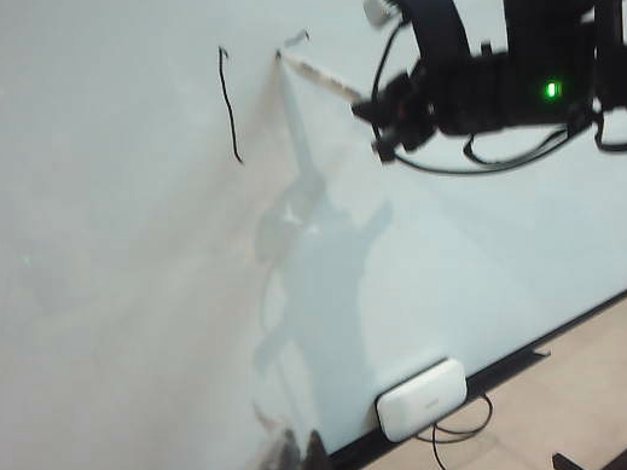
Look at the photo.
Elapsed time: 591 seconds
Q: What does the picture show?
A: A black robotic arm holds a pen against a whiteboard with a few dark strokes on it, and a white rounded object sits near the board's black edge.
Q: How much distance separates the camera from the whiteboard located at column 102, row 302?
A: 51.9 centimeters
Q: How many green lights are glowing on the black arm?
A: There is one glowing green light on the black arm.
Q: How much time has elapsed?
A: The elapsed time is 591 seconds.
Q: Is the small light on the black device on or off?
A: The small light is on.
